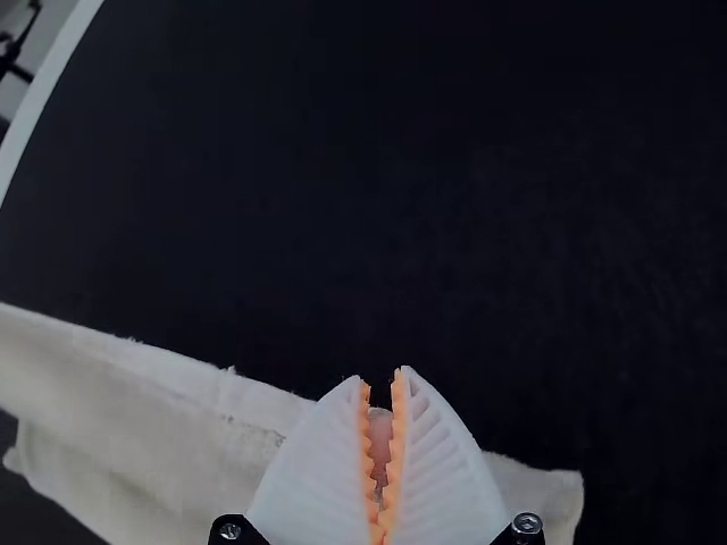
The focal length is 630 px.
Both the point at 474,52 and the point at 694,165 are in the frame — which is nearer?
the point at 694,165

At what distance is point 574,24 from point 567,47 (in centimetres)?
1.7

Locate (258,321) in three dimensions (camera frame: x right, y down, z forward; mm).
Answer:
(-59, 20, 324)

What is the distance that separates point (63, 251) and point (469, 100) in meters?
0.375

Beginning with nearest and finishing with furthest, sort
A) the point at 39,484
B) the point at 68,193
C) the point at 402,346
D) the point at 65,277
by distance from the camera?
the point at 402,346
the point at 39,484
the point at 65,277
the point at 68,193

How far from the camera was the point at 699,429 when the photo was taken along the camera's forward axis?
19.0 centimetres

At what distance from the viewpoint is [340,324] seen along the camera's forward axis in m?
0.295

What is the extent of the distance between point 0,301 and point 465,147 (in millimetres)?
507

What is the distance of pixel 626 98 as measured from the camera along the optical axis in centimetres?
25.5

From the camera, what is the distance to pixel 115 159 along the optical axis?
492 millimetres

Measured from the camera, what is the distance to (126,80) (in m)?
0.551

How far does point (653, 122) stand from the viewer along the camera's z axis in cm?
24.3

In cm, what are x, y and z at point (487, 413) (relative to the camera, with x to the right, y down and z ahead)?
(4.6, 5.1, 23.9)

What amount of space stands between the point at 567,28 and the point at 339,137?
0.142 metres

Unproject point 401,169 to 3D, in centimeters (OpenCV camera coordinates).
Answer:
(1.5, -5.7, 31.0)

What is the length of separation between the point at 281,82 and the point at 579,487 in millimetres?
312

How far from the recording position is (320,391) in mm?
286

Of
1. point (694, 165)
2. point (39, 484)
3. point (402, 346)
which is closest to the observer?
point (694, 165)

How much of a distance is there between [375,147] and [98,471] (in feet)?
0.820

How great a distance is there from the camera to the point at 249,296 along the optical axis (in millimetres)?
334

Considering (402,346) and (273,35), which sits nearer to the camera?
(402,346)

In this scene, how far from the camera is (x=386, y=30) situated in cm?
35.9

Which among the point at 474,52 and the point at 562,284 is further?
the point at 474,52
